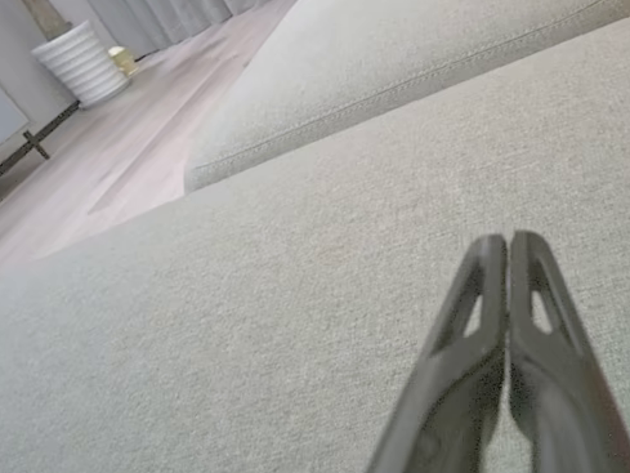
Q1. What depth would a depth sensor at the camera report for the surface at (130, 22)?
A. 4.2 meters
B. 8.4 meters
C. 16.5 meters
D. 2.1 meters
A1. A. 4.2 meters

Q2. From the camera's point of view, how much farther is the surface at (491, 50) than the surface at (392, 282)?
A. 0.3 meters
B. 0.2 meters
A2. A. 0.3 meters

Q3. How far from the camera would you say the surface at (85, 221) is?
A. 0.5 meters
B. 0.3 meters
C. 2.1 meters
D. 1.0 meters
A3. C. 2.1 meters

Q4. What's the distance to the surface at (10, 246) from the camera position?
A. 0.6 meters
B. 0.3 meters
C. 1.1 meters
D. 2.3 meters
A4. D. 2.3 meters

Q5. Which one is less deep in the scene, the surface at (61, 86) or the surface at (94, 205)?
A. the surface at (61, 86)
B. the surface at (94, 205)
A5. B. the surface at (94, 205)

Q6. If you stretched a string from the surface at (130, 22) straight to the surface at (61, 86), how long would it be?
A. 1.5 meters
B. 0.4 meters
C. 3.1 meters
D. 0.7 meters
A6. D. 0.7 meters

